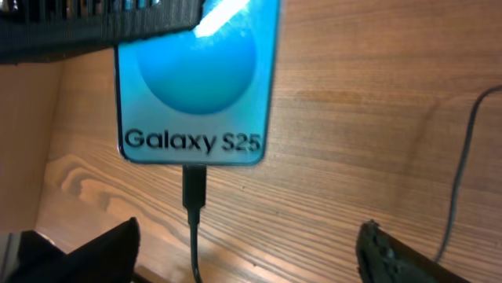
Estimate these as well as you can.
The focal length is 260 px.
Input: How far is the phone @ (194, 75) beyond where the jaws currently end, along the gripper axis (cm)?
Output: 3.9
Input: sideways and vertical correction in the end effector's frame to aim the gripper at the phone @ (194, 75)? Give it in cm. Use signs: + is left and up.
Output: 2.3, 5.1
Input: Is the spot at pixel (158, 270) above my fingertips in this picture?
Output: no
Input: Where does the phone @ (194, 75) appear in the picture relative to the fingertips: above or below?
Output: above
